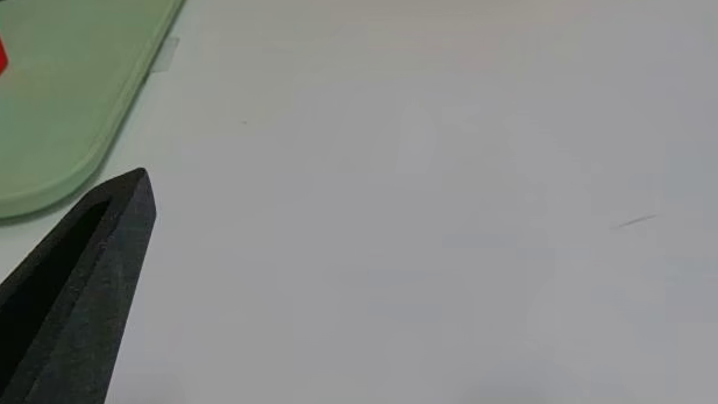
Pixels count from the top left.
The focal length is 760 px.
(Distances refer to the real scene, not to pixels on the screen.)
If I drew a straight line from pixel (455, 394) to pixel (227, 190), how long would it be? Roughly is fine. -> 0.12 m
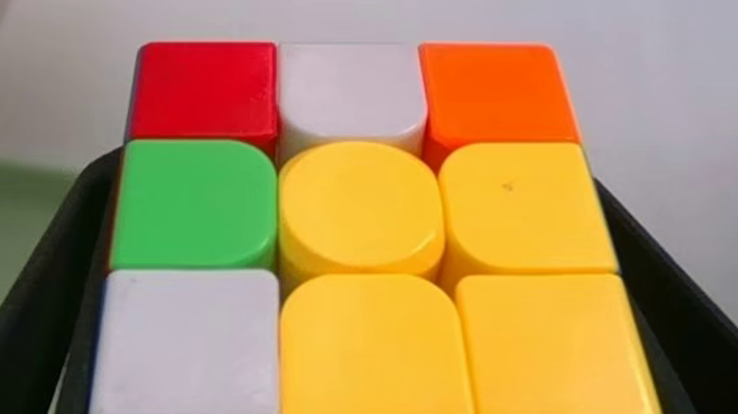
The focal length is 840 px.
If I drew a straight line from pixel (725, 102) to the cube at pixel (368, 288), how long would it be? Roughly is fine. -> 0.27 m
